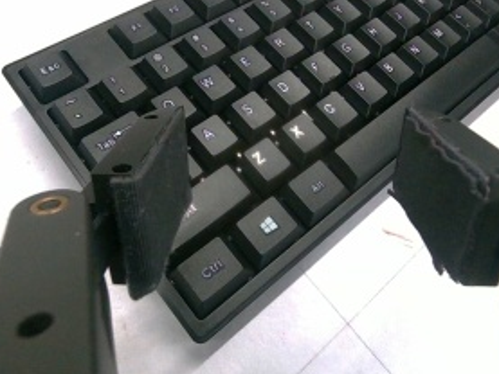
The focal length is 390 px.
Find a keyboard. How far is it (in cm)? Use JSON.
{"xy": [296, 47], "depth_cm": 16.8}
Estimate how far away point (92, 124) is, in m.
0.141
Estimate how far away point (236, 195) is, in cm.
13.7
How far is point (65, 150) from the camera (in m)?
0.137
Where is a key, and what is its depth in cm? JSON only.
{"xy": [209, 276], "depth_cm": 12.4}
